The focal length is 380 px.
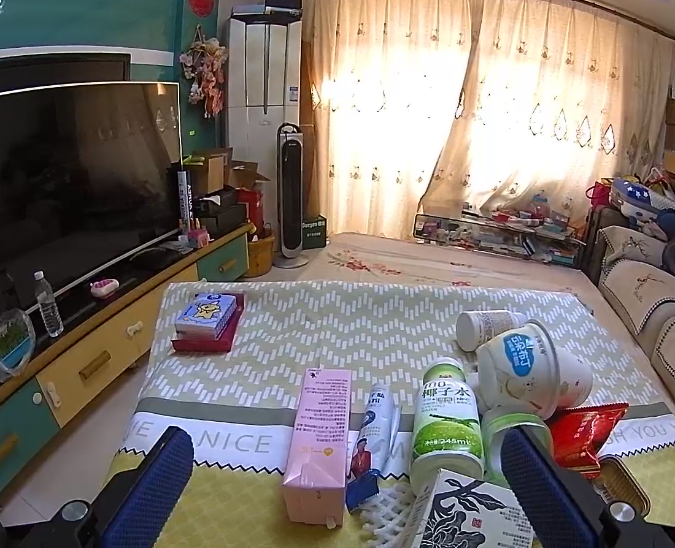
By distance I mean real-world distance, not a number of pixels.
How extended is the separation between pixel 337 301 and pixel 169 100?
5.784 ft

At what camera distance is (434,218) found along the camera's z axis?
2.671 m

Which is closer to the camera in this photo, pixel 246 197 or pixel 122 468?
pixel 122 468

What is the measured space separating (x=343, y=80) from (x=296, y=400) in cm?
278.7

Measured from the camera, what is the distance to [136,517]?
64mm

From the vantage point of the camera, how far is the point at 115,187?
1.481 meters

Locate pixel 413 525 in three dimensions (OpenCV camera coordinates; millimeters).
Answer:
(43, 137, 171)

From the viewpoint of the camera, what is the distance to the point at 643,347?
128.8 cm

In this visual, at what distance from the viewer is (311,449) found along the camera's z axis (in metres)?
0.223

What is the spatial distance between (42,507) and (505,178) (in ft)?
10.566

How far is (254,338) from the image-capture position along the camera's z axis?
42.4 cm

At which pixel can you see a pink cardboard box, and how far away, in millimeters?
(318, 445), 227 millimeters

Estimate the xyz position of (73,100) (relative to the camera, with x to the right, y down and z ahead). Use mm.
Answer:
(-1043, -743, 1132)

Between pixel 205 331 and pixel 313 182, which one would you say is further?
pixel 313 182

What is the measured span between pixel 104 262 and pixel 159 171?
1.850ft

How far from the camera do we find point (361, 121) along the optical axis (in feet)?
8.867

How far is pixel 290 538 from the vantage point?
201 mm

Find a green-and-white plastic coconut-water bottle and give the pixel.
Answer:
(446, 420)

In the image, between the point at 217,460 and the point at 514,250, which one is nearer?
the point at 217,460
